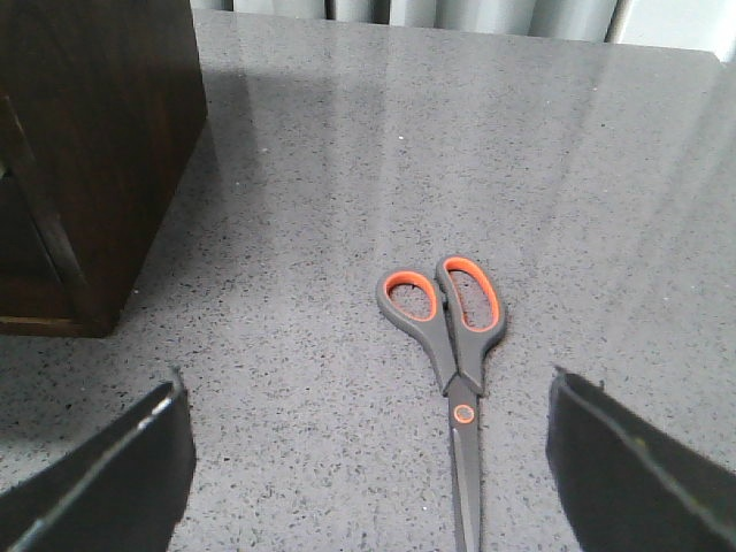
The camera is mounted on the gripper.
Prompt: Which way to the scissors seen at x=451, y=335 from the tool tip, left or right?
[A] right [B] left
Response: [A]

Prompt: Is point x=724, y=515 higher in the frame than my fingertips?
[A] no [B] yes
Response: [A]

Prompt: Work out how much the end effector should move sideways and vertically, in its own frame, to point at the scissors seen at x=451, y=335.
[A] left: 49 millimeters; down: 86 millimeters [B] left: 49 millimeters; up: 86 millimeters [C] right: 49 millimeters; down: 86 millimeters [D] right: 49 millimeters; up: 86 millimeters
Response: [C]

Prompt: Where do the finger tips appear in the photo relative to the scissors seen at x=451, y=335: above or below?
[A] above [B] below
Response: [B]

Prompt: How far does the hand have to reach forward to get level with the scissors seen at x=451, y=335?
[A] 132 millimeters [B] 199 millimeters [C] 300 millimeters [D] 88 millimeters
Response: [B]

